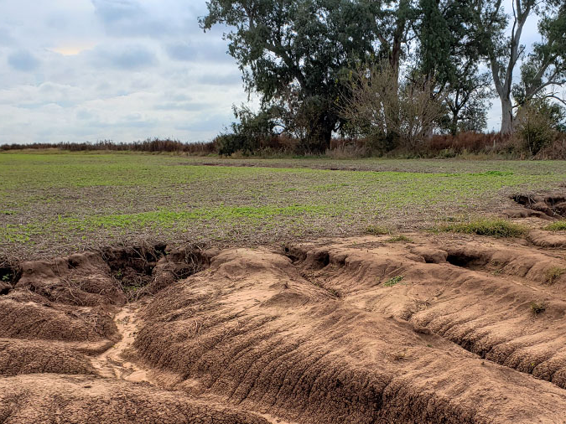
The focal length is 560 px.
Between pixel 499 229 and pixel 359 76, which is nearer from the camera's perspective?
pixel 499 229

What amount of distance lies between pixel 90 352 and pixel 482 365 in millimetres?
2804

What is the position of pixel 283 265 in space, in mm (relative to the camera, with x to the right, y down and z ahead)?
(7, 528, 5583)

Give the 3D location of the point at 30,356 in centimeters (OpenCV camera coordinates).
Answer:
(-176, 101, 385)

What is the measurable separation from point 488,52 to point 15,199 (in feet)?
101

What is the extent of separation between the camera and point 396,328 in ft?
12.9

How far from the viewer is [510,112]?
35485 mm

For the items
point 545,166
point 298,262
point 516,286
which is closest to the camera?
point 516,286

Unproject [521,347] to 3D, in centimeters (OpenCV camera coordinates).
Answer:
(155, 88, 373)

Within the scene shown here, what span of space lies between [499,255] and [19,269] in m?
4.65

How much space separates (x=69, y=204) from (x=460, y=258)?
23.1 feet

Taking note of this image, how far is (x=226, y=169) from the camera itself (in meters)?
20.3

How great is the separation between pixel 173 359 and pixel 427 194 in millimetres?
7435

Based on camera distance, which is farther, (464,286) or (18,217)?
(18,217)

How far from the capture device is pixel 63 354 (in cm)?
393

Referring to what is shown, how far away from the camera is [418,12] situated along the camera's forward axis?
3253 centimetres

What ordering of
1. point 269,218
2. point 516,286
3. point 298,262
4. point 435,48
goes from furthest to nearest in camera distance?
point 435,48
point 269,218
point 298,262
point 516,286

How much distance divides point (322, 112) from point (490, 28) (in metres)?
11.5

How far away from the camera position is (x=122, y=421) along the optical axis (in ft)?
9.95

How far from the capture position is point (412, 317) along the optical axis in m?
4.33

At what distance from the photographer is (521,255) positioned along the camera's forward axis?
5.33 m

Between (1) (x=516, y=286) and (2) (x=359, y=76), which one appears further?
(2) (x=359, y=76)

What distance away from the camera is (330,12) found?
3223 cm
